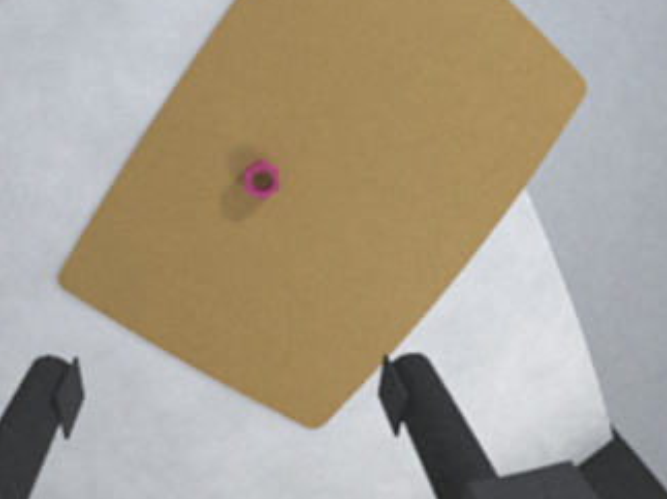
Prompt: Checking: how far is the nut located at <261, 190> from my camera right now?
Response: Approximately 38.1 centimetres.

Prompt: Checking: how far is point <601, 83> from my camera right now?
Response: Approximately 142.2 centimetres.

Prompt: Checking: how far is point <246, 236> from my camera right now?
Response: Approximately 40.2 centimetres.

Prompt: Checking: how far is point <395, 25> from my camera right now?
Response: Approximately 36.5 centimetres.

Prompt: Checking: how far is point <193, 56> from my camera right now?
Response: Approximately 34.7 centimetres.

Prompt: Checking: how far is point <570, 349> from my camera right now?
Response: Approximately 52.2 centimetres.

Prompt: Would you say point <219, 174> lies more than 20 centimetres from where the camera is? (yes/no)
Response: yes

